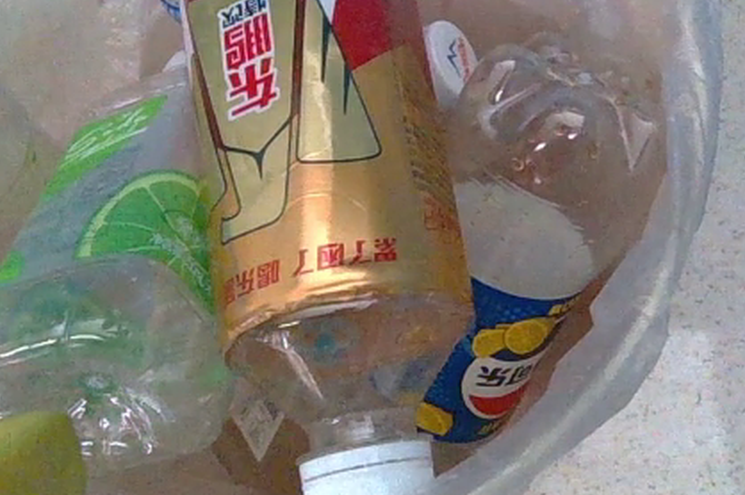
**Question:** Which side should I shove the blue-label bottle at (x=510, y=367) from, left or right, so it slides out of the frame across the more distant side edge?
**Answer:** right

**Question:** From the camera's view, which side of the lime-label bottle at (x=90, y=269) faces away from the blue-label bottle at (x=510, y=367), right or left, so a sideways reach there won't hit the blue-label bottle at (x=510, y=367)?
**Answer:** left

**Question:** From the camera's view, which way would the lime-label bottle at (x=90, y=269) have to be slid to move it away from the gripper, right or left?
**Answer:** left

